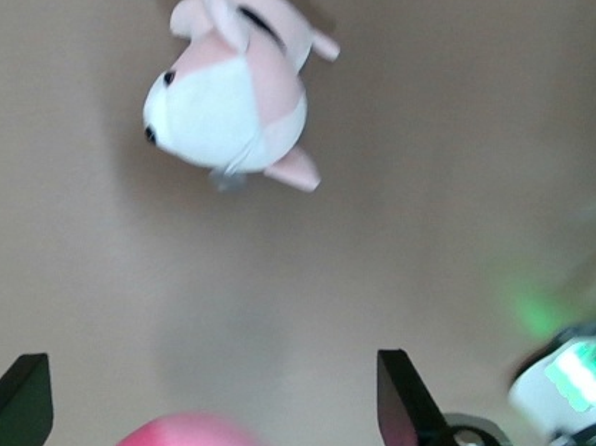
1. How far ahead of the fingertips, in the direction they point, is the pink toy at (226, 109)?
0.197 m.
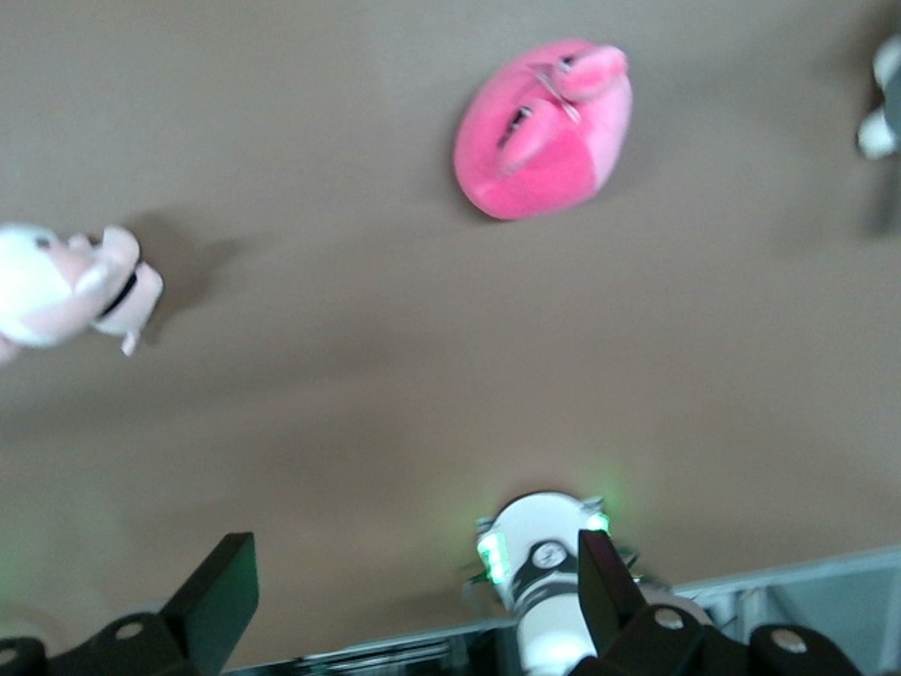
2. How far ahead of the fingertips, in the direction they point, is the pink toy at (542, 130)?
0.345 m.
